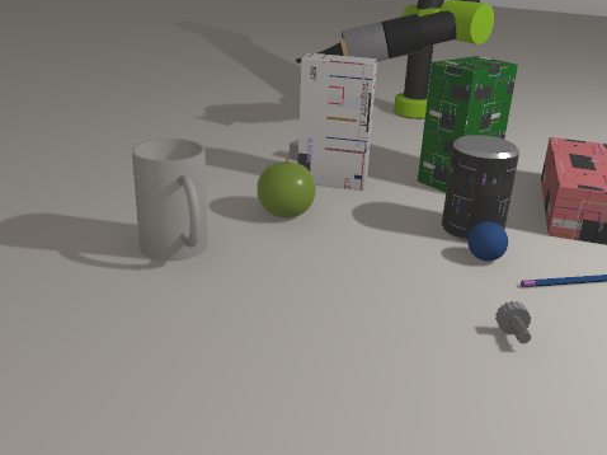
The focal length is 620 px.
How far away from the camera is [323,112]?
0.813 m

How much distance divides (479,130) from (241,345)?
0.470m

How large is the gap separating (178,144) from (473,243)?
333 mm

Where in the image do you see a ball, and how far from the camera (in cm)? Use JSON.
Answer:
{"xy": [488, 242], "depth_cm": 65.3}

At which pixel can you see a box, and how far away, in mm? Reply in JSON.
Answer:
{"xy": [462, 109], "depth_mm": 795}

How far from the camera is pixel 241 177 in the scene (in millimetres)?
876

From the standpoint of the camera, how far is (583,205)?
28.09 inches

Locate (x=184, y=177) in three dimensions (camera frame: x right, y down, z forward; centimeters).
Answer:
(-11.5, -4.9, 60.8)

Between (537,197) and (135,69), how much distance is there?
3.312ft

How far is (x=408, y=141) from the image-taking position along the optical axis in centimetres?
105.5

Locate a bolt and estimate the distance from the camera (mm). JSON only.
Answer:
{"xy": [514, 320], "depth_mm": 541}

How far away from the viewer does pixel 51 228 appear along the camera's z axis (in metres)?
0.712

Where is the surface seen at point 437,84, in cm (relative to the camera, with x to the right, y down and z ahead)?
(17.7, -18.9, 81.6)

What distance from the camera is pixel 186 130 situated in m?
1.062

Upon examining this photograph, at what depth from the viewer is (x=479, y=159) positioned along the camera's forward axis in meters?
0.670

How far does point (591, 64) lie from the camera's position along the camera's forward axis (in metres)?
1.812

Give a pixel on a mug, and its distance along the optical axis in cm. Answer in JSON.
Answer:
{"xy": [170, 198], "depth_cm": 62.3}

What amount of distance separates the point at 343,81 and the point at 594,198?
1.095ft
